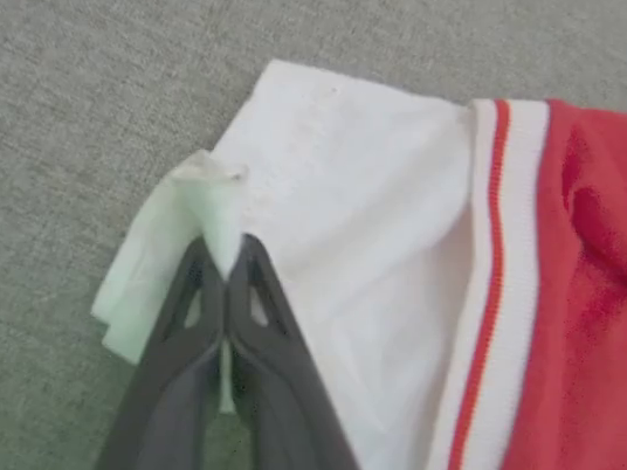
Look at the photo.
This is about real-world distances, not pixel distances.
### What's the as-the-crow-flies distance from the spot at (534, 171) to the spot at (243, 337)?
90 millimeters.

### Distance of the spot at (243, 337) from the lens?
79 millimeters.

### From where this photo was taken, how far away is the spot at (610, 242)?
149 millimeters.

### Is the spot at (398, 444) set back farther from the camera than the spot at (296, 406)?
Yes.

### What distance is the spot at (534, 171) from the camera at?
140 millimeters.

### The spot at (5, 22) is how far from the camera?
112 millimeters.

### For this image, determine the depth of the spot at (30, 313).
99 millimeters.

